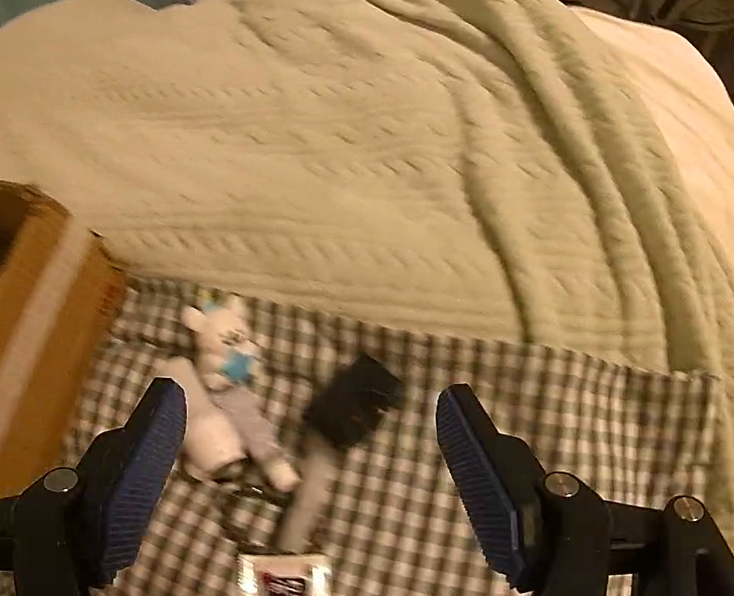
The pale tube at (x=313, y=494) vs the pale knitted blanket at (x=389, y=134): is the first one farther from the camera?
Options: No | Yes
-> No
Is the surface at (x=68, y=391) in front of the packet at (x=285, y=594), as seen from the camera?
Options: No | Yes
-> No
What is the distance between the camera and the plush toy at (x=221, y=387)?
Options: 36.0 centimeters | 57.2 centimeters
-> 36.0 centimeters
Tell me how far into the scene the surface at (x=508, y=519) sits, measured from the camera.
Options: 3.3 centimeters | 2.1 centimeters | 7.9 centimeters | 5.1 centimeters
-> 7.9 centimeters
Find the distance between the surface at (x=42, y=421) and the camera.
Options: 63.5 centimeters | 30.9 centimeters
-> 30.9 centimeters
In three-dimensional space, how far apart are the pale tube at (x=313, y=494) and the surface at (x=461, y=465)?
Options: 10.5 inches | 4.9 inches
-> 10.5 inches
